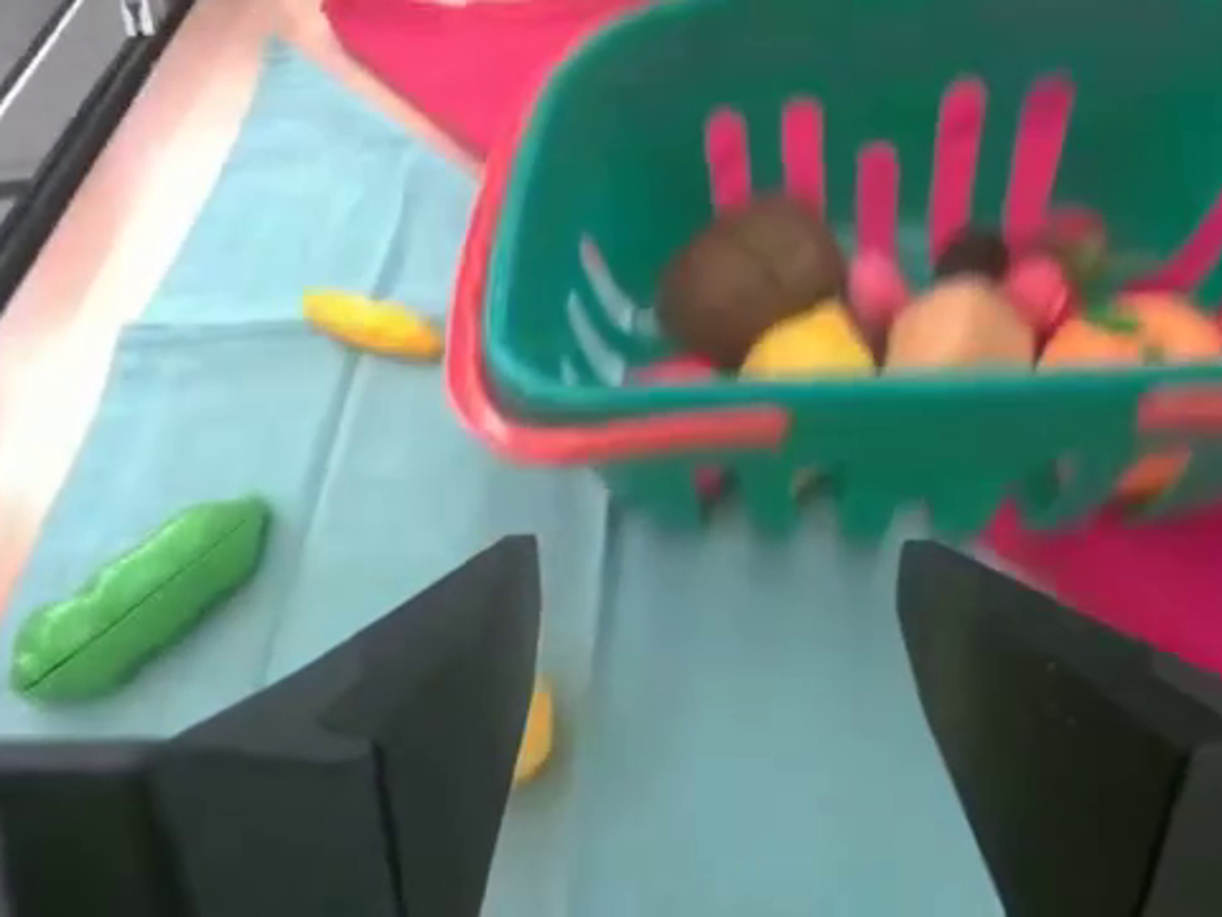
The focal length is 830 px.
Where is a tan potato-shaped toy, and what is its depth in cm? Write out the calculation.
Pixel: (963, 329)
Opposite edges: (893, 324), (1026, 321)
Span in the image = √((1026 - 893)² + (324 - 321)²) = 133 px
Actual span ≈ 3.8 cm
Depth = focal length · actual span / span in the image = 830 · 3.8 / 133 = 23.7 cm
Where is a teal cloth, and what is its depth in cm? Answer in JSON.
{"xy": [742, 793], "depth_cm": 22.0}
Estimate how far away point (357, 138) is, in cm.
41.0
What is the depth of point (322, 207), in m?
0.387
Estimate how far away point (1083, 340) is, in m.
0.223
